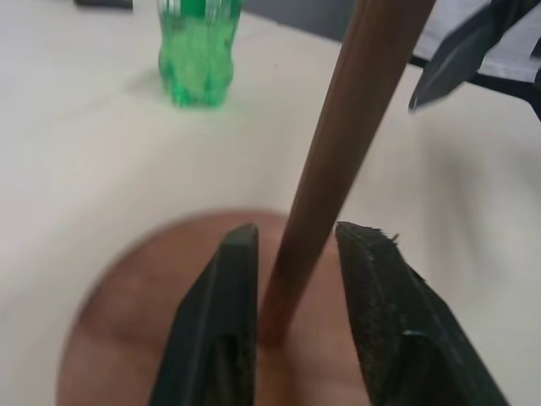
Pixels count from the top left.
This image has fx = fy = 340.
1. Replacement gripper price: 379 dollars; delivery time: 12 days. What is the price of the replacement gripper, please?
379 dollars
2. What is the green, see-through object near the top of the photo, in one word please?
Bottle
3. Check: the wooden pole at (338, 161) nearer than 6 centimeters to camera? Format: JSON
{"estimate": false}
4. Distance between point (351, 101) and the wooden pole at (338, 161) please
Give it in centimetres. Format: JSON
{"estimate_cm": 1.3}
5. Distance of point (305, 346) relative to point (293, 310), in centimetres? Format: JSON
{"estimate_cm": 2.5}
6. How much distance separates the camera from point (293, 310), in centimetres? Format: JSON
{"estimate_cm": 11.1}
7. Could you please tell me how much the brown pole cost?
Can't tell from the photo.
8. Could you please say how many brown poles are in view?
There is one brown pole in view.
